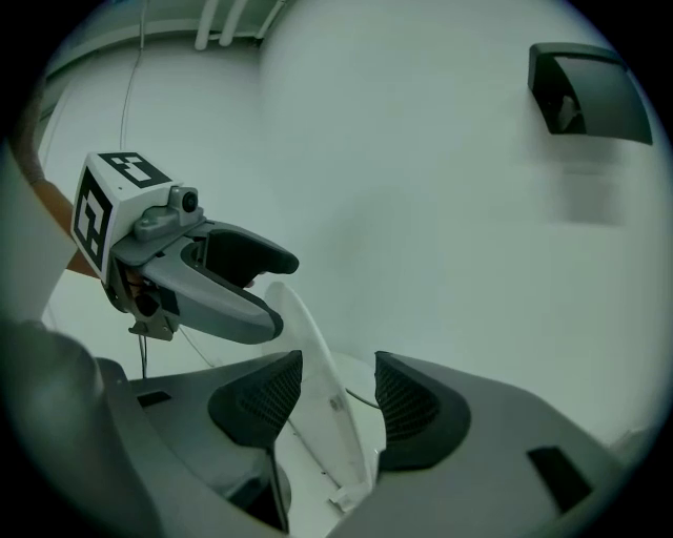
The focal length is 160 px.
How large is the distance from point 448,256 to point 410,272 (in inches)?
3.97

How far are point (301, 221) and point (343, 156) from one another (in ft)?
0.85

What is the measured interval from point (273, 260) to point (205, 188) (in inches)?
36.04

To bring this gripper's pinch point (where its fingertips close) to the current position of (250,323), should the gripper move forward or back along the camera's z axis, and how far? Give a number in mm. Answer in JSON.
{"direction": "back", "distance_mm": 24}

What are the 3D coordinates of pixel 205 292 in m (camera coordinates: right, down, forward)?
(-0.072, 0.012, 0.073)

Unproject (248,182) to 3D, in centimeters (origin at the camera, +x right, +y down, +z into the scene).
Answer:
(-40.0, -40.1, 61.4)

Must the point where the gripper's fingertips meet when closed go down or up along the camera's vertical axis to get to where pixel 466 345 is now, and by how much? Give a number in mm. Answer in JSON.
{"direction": "down", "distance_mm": 126}

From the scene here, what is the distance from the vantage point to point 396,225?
35.9 centimetres

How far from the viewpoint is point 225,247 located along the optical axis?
146mm

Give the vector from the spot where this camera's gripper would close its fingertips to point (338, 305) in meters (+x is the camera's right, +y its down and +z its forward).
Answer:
(0.011, 0.070, 0.442)

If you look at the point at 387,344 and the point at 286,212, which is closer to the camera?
the point at 387,344

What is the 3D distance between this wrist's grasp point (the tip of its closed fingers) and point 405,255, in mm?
327

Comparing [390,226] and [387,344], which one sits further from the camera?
[387,344]

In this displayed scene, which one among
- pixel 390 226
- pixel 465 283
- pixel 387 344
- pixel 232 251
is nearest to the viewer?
pixel 232 251

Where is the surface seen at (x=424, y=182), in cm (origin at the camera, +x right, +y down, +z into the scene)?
(17.9, -18.1, 27.7)

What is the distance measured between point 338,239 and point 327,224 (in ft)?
0.20

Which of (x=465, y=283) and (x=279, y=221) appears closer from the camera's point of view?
(x=465, y=283)

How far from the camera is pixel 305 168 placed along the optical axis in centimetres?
49.6

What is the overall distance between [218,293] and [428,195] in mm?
366

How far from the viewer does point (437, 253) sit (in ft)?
1.00

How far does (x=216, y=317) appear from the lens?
2.90 inches

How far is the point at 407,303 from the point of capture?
39.9 cm

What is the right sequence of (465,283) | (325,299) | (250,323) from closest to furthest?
1. (250,323)
2. (465,283)
3. (325,299)

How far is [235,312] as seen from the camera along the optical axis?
78mm

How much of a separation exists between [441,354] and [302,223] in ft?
1.96

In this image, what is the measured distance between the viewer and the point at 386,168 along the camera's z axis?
32.7 centimetres

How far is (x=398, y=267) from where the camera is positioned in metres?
0.39
